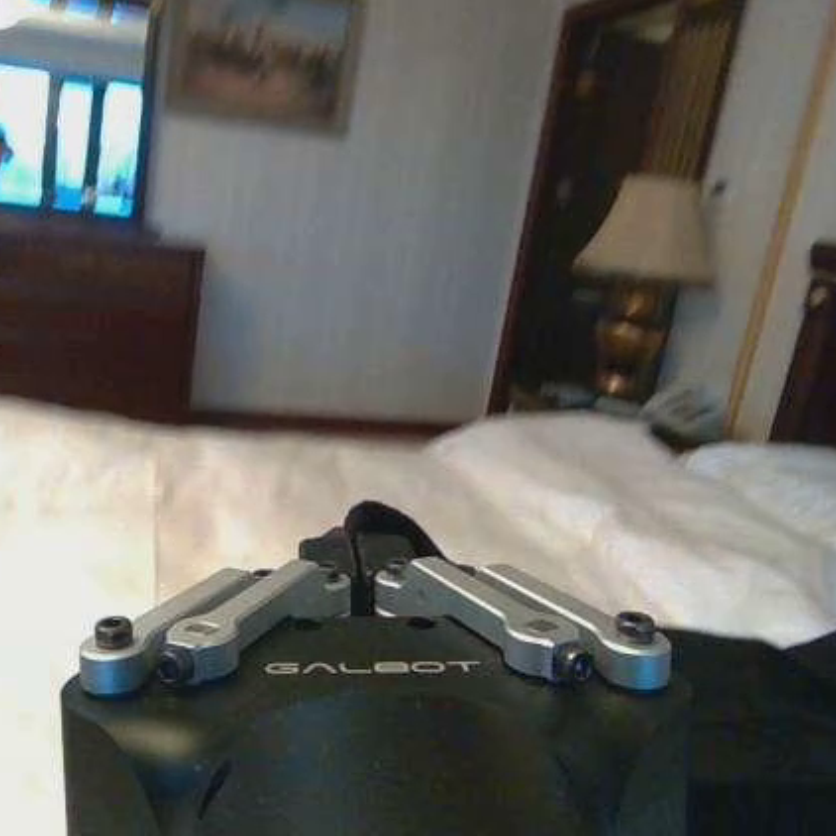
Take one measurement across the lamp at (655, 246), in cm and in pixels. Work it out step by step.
Physical size ≈ 60.7 cm
Edge pixels: (598, 353), (691, 182)
Size in pixels = √((691 − 598)² + (353 − 182)²) = 195 px
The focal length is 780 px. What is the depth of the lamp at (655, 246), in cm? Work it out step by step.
Depth = focal length × physical size / size in pixels = 780 × 60.7 / 195 = 242.8 cm
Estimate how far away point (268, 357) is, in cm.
366.9
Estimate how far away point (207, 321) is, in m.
3.559
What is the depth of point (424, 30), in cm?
346.1
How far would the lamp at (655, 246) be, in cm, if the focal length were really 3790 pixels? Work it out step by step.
Depth = focal length × physical size / size in pixels = 3790 × 60.7 / 195 = 1179.8 cm
